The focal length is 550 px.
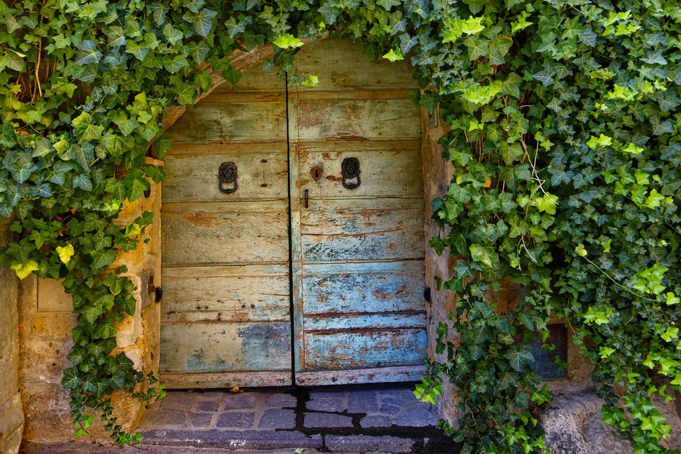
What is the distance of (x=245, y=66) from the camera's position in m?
2.49

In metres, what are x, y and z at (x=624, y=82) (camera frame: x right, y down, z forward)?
(1.12, -0.58, 2.21)

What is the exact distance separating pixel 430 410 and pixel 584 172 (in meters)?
1.42

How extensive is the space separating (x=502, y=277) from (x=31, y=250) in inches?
78.9

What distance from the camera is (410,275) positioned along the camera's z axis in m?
3.20

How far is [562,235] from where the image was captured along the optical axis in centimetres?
230

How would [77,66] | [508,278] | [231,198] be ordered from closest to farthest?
1. [77,66]
2. [508,278]
3. [231,198]

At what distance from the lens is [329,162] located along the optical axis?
10.2ft

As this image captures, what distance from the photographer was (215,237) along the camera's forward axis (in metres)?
3.09

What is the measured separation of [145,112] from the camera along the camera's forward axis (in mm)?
2151

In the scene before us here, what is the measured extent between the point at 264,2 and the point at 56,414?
6.75 ft

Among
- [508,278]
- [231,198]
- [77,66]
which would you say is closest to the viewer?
[77,66]

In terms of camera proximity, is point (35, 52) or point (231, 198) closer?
point (35, 52)

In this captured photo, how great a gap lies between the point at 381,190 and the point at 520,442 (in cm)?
144

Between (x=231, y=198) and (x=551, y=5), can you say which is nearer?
(x=551, y=5)

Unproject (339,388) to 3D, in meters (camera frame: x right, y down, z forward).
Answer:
(-0.01, 0.91, 3.17)

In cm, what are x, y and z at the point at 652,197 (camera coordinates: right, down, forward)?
(119, -12, 219)

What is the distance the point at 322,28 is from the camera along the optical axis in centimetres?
224

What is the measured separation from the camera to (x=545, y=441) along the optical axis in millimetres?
2443

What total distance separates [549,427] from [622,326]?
0.53 meters

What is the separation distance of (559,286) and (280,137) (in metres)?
1.63

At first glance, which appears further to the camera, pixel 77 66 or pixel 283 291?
pixel 283 291

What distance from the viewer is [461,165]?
2.27 metres
